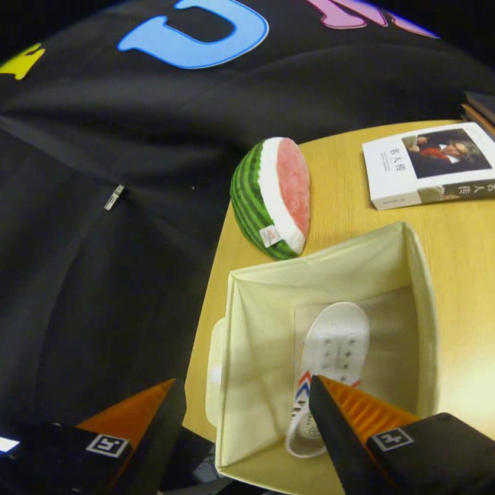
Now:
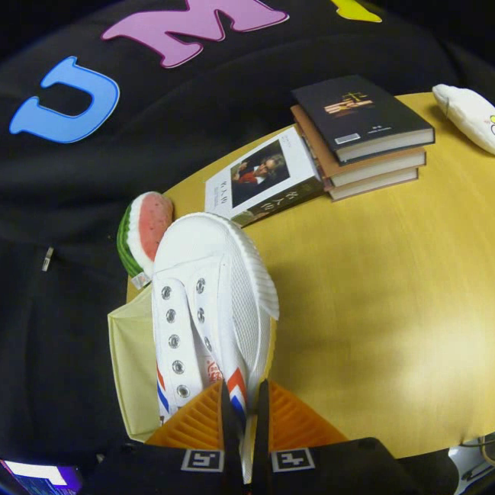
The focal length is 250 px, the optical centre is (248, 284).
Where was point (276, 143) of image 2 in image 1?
[460, 131]
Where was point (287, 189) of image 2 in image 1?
[491, 180]
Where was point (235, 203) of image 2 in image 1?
[419, 174]
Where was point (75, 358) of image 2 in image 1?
[115, 319]
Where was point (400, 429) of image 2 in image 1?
out of view
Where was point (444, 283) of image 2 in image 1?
out of view
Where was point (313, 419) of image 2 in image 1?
on the gripper
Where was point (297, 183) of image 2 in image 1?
out of view
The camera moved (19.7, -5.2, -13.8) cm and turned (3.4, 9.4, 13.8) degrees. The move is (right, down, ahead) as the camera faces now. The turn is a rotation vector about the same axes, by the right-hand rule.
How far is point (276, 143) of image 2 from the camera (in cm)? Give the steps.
Match in image 1: (460, 131)
Lens distortion: too large to triangulate
Estimated depth ≈ 43.1 cm
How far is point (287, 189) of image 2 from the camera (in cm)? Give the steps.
Match in image 1: (491, 180)
Lens distortion: too large to triangulate
Estimated depth ≈ 38.5 cm
